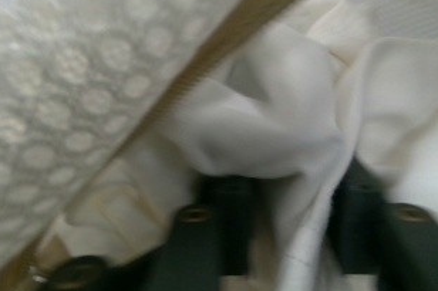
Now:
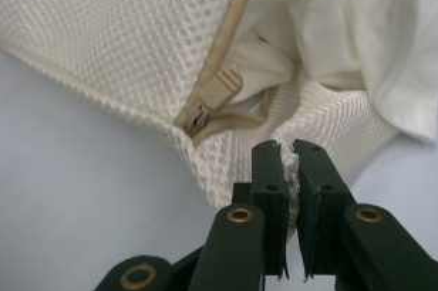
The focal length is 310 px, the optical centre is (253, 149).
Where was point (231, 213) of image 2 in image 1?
on the gripper
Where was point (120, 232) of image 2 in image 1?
out of view
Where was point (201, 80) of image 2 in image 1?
moved
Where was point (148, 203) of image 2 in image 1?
out of view
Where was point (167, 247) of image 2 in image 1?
out of view
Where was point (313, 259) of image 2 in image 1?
on the gripper
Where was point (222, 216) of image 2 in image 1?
on the gripper
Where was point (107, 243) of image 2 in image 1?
out of view
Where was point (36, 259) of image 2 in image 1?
out of view
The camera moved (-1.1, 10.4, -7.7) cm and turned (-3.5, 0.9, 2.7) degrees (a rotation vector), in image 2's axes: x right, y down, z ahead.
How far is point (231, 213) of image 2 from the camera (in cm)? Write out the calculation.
In image 1: it moves with the camera, so can't triangulate
Estimated depth: about 7.1 cm
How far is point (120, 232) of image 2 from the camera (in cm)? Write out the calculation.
In image 1: out of view, so can't triangulate
Estimated depth: about 15.7 cm
